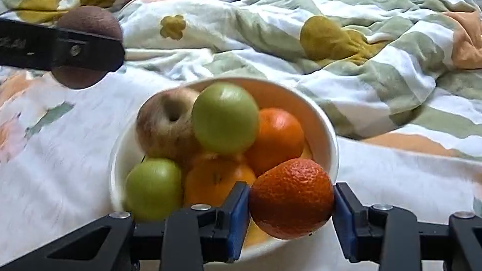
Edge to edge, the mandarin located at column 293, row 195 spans 3.1 cm.
